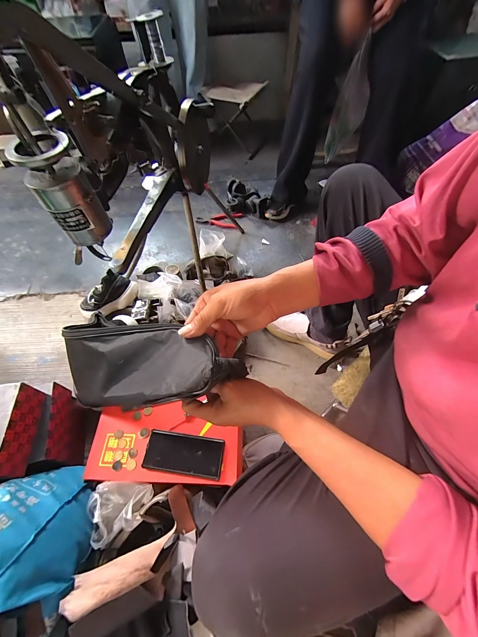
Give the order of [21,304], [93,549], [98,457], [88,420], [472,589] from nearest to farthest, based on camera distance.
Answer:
[472,589] < [93,549] < [98,457] < [88,420] < [21,304]

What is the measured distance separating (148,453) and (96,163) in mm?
522

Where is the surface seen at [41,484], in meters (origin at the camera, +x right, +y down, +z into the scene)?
(-0.361, 0.304, 0.485)

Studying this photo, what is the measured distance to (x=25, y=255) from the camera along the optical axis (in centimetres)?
97.8

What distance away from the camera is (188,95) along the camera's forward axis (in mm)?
1097

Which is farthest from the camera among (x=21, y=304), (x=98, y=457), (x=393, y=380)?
(x=21, y=304)

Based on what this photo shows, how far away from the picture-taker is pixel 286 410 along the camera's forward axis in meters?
0.316

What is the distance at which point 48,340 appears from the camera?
2.705 feet

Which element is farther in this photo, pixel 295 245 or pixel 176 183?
pixel 295 245

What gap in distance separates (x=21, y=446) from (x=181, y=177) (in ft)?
2.036

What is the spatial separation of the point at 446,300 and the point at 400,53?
93.6 cm

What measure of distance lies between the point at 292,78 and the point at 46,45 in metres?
1.293

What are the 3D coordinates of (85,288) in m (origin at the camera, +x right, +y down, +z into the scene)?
(-0.536, -0.104, 0.925)

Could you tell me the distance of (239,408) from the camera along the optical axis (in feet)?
1.071

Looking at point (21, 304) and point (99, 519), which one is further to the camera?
point (21, 304)

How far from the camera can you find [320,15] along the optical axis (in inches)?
28.01

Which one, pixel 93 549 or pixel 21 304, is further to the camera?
pixel 21 304

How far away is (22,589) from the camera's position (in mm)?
363

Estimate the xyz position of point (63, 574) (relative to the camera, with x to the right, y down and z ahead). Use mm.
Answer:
(-267, 389, 403)

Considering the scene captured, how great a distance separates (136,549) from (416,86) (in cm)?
146.4

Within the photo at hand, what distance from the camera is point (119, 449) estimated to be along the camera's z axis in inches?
22.13

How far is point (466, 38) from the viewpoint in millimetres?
957

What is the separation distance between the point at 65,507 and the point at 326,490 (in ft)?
1.506
